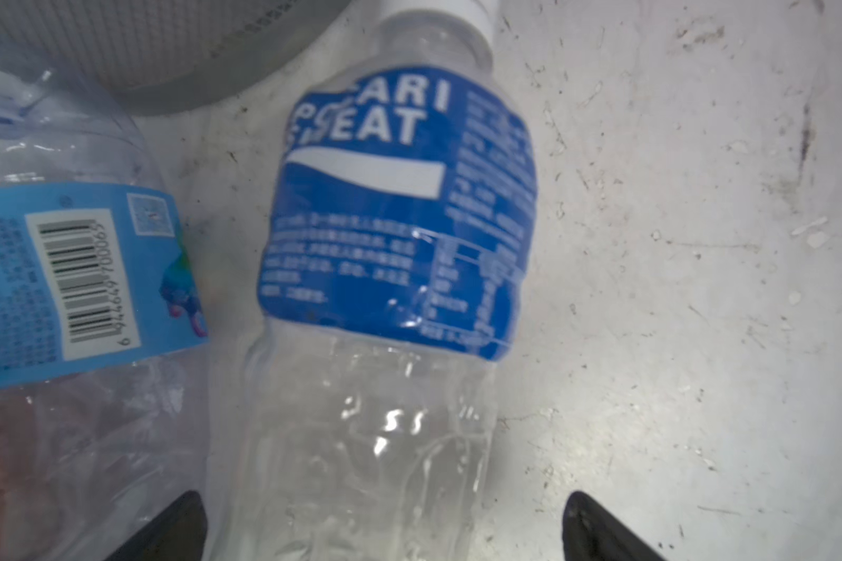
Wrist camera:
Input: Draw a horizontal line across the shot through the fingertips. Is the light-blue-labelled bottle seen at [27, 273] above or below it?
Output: above
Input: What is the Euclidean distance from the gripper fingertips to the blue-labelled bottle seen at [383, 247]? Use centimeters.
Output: 7
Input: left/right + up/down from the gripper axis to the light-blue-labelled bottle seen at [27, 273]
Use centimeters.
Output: left: 9; up: 5
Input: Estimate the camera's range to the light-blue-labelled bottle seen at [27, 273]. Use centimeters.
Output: 9
